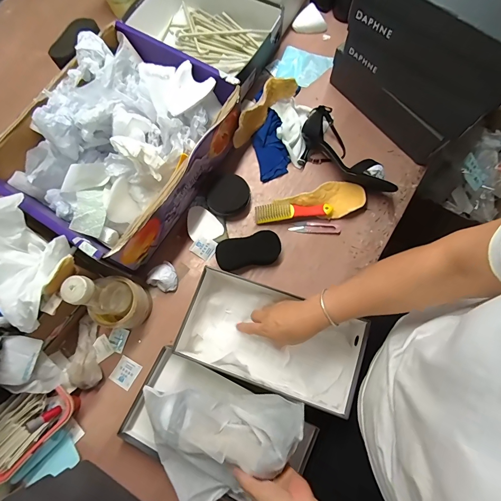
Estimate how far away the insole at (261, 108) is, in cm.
66.8
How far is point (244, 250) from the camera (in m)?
0.609
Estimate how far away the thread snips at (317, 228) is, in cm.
64.5
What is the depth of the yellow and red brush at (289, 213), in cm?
63.8
